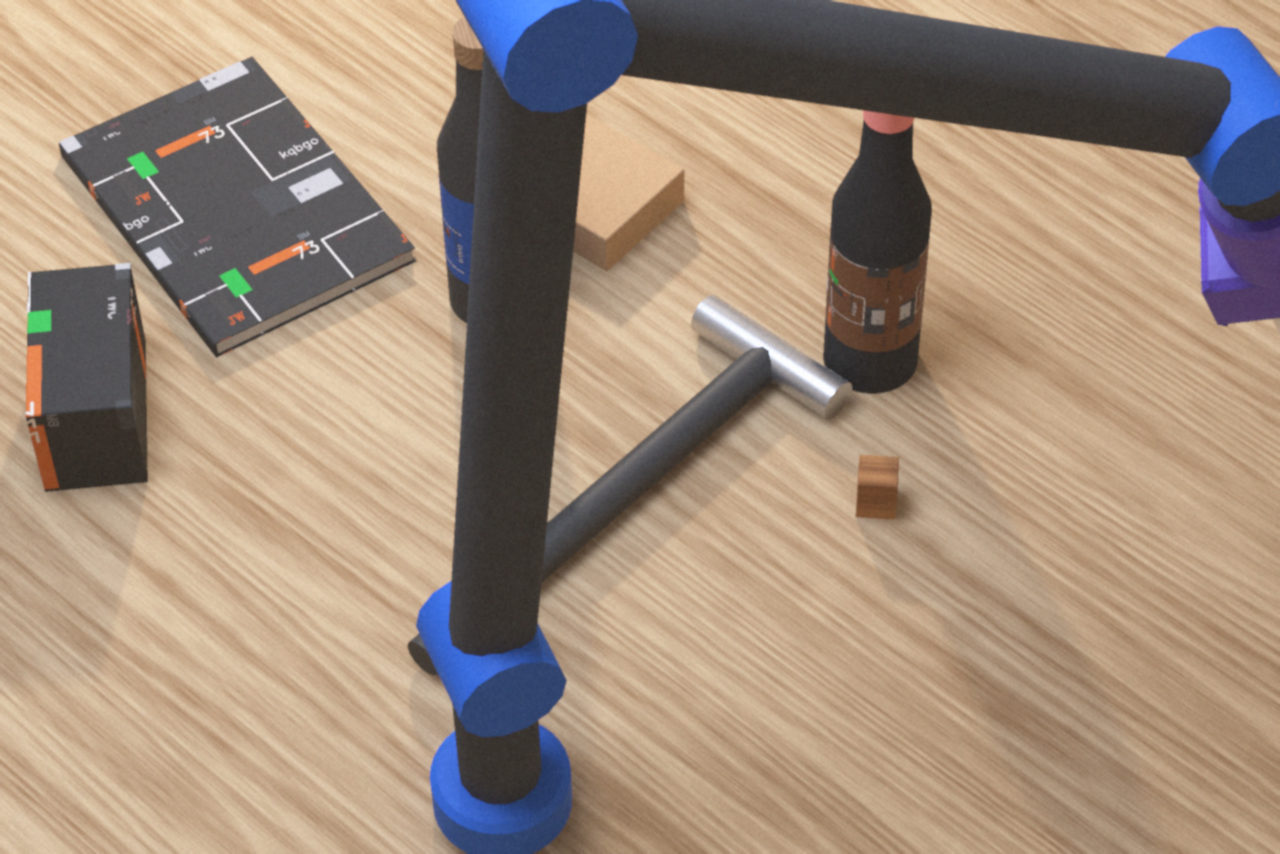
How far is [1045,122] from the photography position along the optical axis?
55.27 inches

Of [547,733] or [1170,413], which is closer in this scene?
[547,733]

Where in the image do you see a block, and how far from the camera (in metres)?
[877, 487], 1.816 metres

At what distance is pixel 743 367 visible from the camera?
6.183 feet

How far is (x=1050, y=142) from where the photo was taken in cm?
204.3

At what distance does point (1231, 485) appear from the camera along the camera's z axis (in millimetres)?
1854

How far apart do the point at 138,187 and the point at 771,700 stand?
57.1 centimetres

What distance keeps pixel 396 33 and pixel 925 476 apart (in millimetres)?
525

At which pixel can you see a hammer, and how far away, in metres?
[688,428], 1.856 metres

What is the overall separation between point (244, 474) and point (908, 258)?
42.6cm

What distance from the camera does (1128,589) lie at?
71.05 inches

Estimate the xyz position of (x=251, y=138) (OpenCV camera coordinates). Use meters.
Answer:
(-0.260, -0.193, 2.033)

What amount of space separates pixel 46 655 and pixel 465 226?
0.363 m

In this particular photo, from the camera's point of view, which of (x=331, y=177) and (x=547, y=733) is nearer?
(x=547, y=733)

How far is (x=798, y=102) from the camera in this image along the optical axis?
6.789 ft

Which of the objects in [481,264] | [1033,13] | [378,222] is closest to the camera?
[481,264]

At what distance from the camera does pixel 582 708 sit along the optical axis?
1.754 m

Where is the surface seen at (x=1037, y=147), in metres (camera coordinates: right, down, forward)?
(0.266, -0.187, 2.040)

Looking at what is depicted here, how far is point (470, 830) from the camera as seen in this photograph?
1667 millimetres
